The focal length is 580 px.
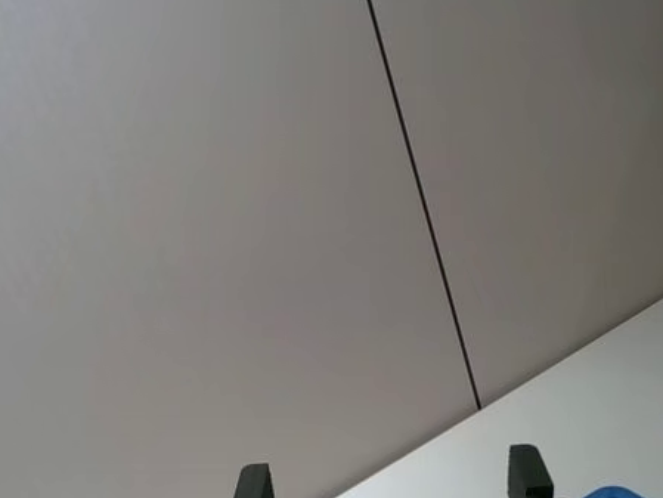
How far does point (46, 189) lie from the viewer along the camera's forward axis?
0.418 m

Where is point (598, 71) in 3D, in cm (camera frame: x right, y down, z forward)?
(28.4, -18.9, 60.8)

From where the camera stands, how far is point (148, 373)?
0.456m

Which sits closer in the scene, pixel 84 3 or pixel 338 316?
pixel 84 3

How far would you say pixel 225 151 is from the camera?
46.6 centimetres

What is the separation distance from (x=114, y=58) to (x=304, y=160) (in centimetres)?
15.9

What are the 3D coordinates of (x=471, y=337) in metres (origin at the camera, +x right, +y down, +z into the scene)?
(0.143, 0.090, 0.582)

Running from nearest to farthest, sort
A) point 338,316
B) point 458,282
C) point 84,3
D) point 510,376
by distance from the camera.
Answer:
point 84,3, point 338,316, point 458,282, point 510,376

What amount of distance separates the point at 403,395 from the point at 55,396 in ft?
0.985

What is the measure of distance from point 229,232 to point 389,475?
0.876 feet

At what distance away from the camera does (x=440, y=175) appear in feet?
1.797

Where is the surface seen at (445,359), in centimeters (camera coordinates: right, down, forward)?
(11.4, 11.1, 57.1)

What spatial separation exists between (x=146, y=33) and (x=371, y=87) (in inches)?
7.25

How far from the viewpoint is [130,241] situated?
1.453 ft

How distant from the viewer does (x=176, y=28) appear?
0.443 meters

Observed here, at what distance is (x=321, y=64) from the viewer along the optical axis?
0.490 meters

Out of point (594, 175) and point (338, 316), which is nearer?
point (338, 316)

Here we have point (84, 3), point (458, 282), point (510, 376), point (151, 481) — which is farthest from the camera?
point (510, 376)

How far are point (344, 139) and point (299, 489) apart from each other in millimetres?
314

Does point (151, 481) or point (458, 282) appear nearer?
point (151, 481)

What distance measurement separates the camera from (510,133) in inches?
22.58

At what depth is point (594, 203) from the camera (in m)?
0.629

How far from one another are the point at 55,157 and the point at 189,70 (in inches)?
4.52
